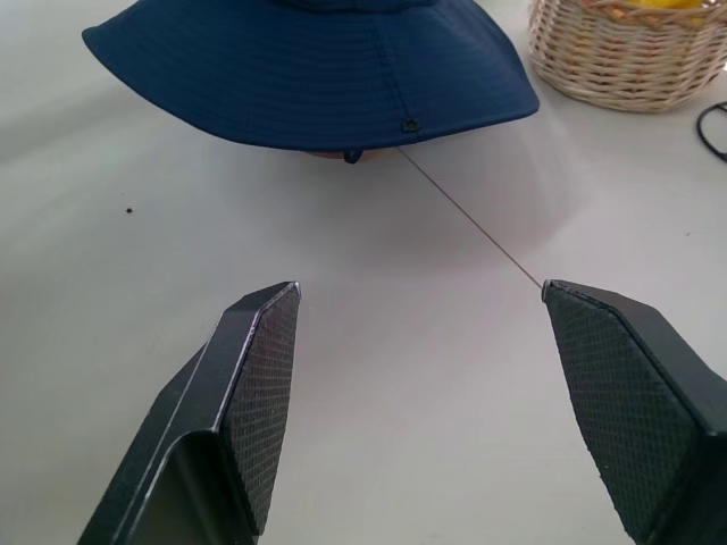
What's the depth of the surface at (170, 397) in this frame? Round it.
6 cm
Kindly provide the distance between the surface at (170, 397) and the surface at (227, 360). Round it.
1 cm
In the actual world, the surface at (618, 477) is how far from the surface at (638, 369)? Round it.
2 cm
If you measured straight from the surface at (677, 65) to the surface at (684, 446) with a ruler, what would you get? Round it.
48 cm
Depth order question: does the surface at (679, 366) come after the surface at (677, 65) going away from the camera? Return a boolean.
False
